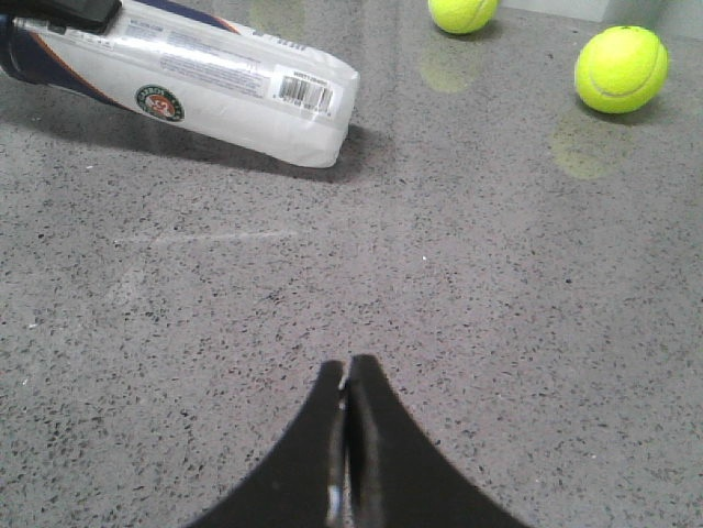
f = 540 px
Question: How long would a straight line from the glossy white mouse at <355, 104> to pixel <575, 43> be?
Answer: There isn't a glossy white mouse in this view.

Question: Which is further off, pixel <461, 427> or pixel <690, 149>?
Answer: pixel <690, 149>

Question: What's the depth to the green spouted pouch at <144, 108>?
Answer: I don't see the green spouted pouch anywhere in the frame.

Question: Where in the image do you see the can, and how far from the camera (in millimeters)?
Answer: <208, 94>, 335 mm

